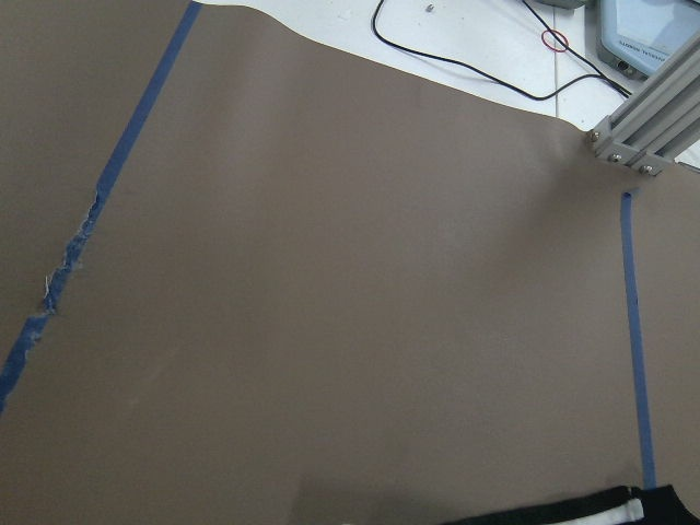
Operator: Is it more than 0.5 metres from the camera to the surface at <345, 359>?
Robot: nope
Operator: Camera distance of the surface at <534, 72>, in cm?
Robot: 66.2 centimetres
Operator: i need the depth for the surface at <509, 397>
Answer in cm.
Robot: 33.9 centimetres
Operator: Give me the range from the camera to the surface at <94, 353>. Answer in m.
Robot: 0.288 metres
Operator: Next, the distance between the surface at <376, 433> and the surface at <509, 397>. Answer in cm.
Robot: 9.6 centimetres
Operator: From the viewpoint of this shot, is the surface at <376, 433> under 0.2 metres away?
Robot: nope
